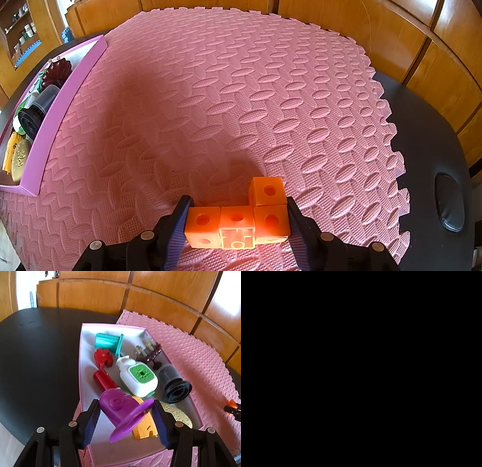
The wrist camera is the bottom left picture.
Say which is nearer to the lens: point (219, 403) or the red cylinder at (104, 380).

The red cylinder at (104, 380).

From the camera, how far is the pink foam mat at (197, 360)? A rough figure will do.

Roughly 347 mm.

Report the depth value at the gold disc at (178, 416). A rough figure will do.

Roughly 152 mm.

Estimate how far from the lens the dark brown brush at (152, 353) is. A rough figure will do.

Roughly 212 mm.

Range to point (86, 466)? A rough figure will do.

Roughly 105 mm.

